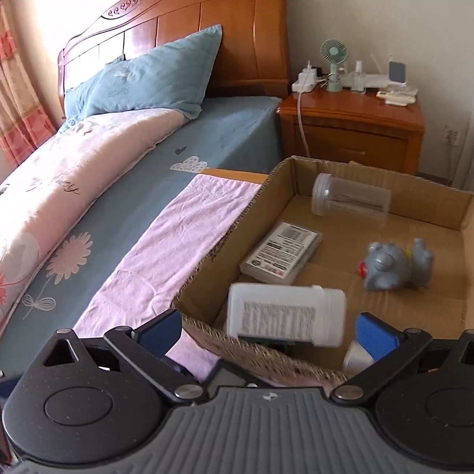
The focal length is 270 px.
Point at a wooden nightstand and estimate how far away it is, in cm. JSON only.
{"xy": [352, 128], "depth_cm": 75.8}
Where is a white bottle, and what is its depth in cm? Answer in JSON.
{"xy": [286, 315], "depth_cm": 18.2}
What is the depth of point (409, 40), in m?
0.722
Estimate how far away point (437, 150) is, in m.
1.032
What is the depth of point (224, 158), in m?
0.672
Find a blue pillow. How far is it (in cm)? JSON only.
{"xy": [148, 84], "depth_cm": 80.6}
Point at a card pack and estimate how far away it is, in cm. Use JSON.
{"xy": [283, 252], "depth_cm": 28.5}
